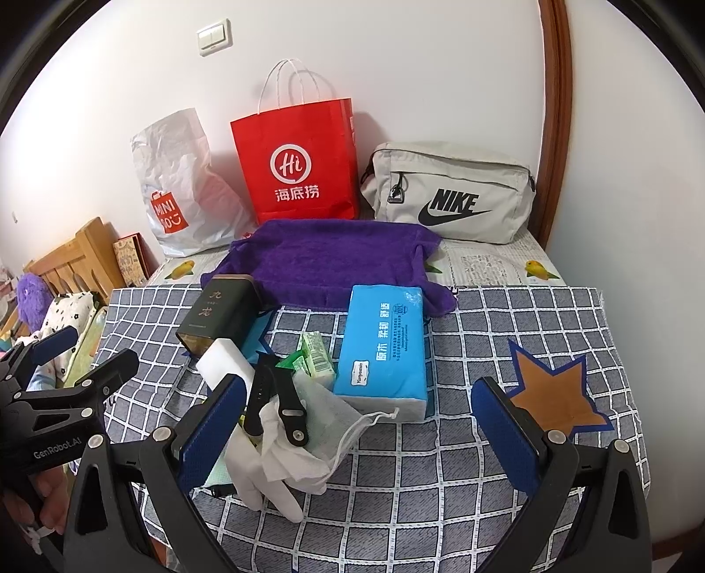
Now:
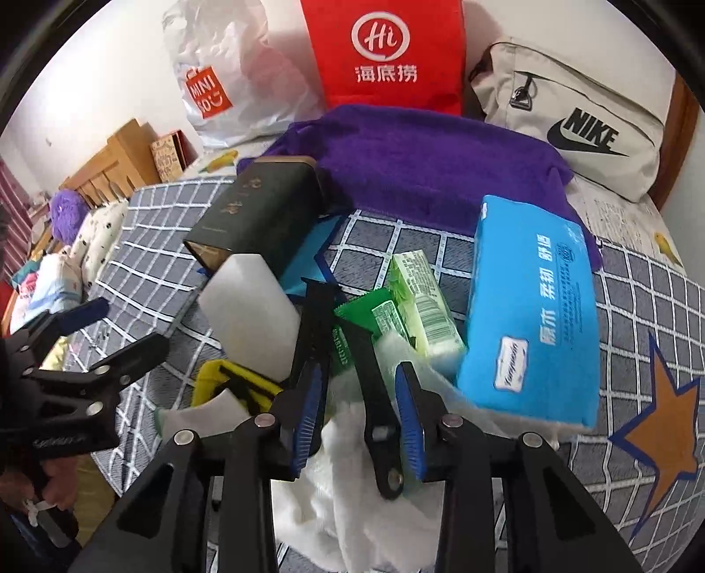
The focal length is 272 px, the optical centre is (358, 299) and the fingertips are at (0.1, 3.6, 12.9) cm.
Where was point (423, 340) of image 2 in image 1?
[313, 371]
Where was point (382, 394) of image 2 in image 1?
[297, 398]
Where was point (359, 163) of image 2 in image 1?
[281, 271]
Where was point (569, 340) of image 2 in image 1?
[397, 356]
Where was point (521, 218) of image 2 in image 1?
[372, 295]
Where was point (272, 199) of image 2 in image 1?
[230, 305]
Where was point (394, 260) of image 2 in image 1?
[303, 336]
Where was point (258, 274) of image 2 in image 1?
[232, 350]
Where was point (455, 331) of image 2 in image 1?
[330, 365]
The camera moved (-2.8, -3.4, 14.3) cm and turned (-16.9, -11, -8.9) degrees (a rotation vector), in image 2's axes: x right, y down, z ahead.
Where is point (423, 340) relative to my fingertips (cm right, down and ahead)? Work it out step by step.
Match in image 1: (313, 371)
Lens distortion: too large to triangulate
Depth ~ 12.9 cm
Right of the camera = (x - centre x) * depth / focal length = (423 - 358) * 12.9 / 272 = 3.1 cm
Down from the camera = (y - centre y) * depth / focal length = (340 - 299) * 12.9 / 272 = 1.9 cm
Offset = (right, down, depth) - fingertips = (3.1, 1.9, 12.9) - (0.1, 3.6, 12.9) = (3.0, -1.7, 0.0) cm
Between the fingers? maybe
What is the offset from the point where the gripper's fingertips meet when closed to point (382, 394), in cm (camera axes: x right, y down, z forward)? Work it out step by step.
Match in image 1: (297, 398)
Lens distortion: small
Without the rotation = (297, 398) rotated by (16.9, 11, 8.9) degrees = (345, 307)
Disparity in y = 307 - 394 = -87 px
Pixels from centre = 307 - 299 = 8 px
Depth = (focal length * move down - pixels from centre * move ahead) / disparity = (272 * (-3.4) - 8 * 14.3) / (-87) = (-924.8 - 114.4) / (-87) = -1039.2 / (-87) = 11.9 cm
Right of the camera ~ 1.1 cm
Down from the camera ~ 4.4 cm
Offset = (right, down, depth) - fingertips = (1.1, 4.4, 11.9) - (0.1, 3.6, 12.9) = (1.0, 0.8, -1.0) cm
Between the fingers? yes
